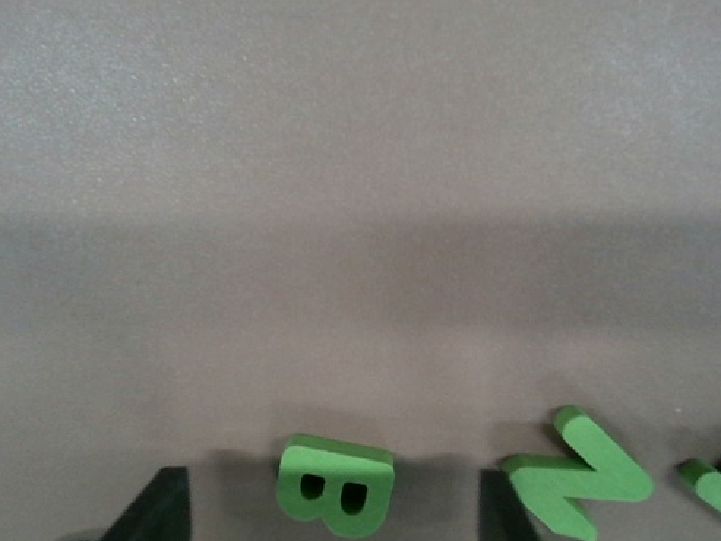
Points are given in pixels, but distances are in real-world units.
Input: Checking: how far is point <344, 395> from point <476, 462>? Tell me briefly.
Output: Estimated: 0.042 m.
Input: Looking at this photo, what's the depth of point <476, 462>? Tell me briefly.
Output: I'd estimate 0.157 m.
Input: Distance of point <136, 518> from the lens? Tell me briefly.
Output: I'd say 0.124 m.
